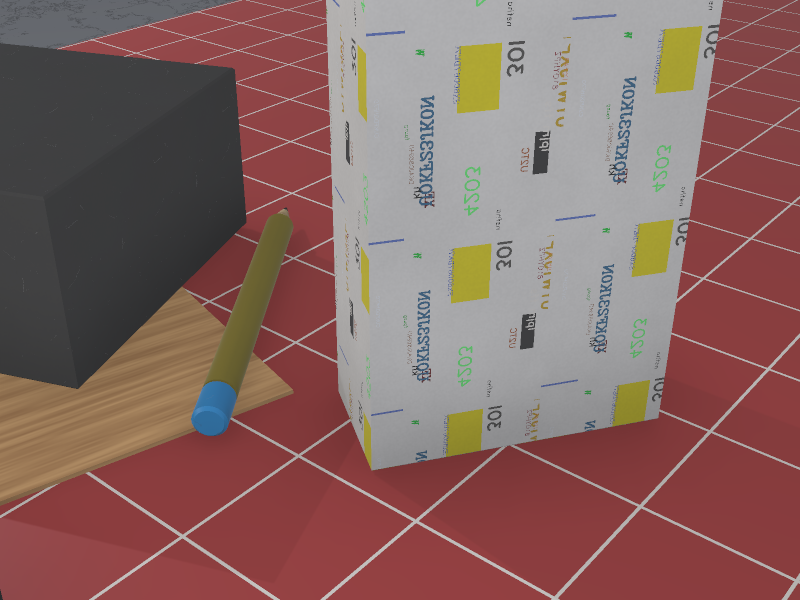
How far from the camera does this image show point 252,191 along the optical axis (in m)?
0.455

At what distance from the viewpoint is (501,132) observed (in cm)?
25.2

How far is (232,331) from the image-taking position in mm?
333

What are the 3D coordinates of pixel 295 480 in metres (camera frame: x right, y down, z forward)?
(-0.029, 0.049, 0.289)

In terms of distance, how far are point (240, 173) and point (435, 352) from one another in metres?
0.163

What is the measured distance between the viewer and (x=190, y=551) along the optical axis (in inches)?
10.44

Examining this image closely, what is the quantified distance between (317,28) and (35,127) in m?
0.362

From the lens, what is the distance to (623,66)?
25.2 centimetres

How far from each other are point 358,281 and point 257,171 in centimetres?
21.4

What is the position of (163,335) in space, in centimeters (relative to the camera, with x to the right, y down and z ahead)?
(-7.9, 1.2, 35.1)

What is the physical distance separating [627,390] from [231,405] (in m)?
0.114

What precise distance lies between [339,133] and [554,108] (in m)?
0.056

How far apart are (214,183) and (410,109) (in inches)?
6.46

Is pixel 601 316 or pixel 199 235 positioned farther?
pixel 199 235

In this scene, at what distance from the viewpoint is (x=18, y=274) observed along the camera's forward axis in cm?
30.7

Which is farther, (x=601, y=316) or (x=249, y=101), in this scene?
(x=249, y=101)

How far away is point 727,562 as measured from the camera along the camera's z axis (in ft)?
0.861

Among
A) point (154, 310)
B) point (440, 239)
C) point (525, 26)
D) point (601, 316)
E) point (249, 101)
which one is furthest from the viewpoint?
point (249, 101)

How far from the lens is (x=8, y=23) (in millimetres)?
3175

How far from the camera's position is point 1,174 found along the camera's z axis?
11.99 inches

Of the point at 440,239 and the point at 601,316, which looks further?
the point at 601,316

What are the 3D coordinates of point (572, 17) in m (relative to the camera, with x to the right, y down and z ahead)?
(0.040, -0.065, 0.242)

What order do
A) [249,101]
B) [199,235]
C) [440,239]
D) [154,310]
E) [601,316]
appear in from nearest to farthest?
[440,239] → [601,316] → [154,310] → [199,235] → [249,101]
